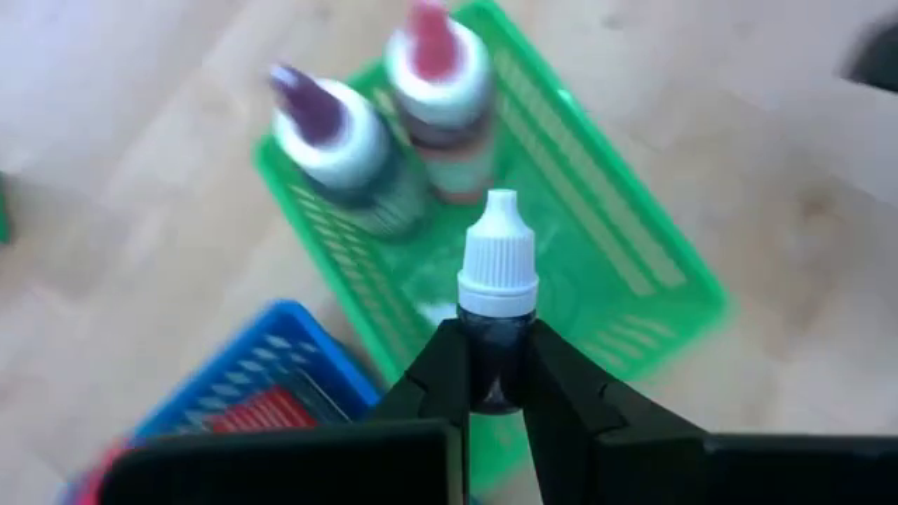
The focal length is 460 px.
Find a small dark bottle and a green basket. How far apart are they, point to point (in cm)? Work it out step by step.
Small dark bottle: pixel (497, 275), depth ≈ 8.8 cm
Green basket: pixel (632, 293), depth ≈ 19.8 cm
Gap across the image ≈ 7.1 cm
Depth gap = 19.8 - 8.8 = 11.0 cm
Straight-line distance = √(gap across the image² + depth gap²) = √(7.1² + 11.0²) = 13.1 cm
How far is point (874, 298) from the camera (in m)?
0.201
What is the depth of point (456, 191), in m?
0.194
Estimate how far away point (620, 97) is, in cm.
22.5
